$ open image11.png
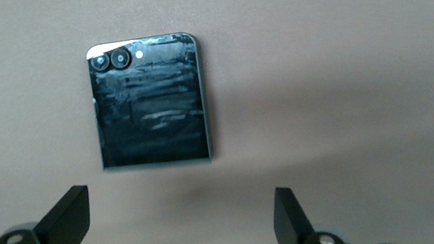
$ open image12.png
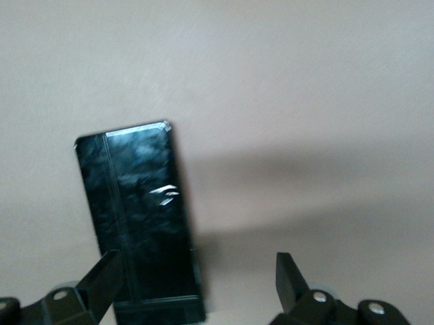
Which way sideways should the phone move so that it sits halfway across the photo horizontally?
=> right
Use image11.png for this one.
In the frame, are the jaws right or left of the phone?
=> right
